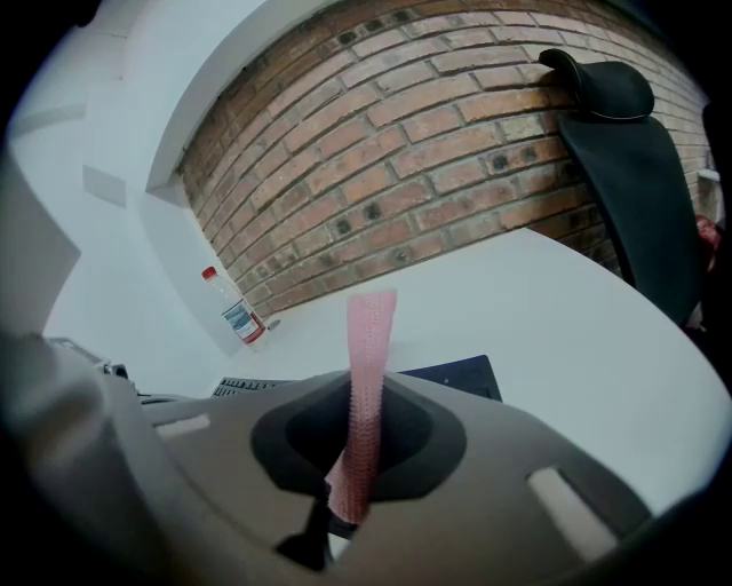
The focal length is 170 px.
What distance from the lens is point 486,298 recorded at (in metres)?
0.198

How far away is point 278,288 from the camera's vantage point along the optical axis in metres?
0.535

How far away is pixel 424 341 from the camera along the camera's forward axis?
0.192 metres

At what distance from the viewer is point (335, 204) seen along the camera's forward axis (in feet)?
1.217

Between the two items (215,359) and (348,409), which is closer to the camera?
(348,409)

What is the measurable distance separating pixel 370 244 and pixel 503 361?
13.54 inches

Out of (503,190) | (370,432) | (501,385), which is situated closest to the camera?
(370,432)

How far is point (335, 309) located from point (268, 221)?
31.1 cm

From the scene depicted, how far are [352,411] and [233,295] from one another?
1.256 feet

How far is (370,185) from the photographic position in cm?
33.7

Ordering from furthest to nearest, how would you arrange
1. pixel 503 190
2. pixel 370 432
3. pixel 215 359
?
pixel 215 359, pixel 503 190, pixel 370 432

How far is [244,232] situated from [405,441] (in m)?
0.613

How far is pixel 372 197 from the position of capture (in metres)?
0.348

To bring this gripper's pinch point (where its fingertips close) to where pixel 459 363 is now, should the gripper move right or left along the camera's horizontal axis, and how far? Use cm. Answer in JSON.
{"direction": "right", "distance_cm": 7.9}

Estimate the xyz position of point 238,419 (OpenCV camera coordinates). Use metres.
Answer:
(-0.041, 0.042, 0.040)

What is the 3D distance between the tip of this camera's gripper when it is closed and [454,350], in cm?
11.2

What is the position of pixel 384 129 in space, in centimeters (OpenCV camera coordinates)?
(3.5, -31.7, 27.5)

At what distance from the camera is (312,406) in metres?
0.060

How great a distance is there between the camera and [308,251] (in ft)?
1.456

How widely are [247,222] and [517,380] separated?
644 mm

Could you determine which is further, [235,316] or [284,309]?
[284,309]

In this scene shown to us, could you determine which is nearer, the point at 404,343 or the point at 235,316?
the point at 404,343

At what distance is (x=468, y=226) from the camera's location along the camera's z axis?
331 millimetres

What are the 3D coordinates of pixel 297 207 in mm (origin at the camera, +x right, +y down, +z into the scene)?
(-172, -200, 392)

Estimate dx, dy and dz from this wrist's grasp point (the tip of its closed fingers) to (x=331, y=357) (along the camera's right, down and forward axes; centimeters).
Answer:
(-4.7, 5.0, 13.8)

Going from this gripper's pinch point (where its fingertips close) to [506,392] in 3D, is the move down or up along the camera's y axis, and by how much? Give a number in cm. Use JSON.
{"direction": "down", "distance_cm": 2.8}

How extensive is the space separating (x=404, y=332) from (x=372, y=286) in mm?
194
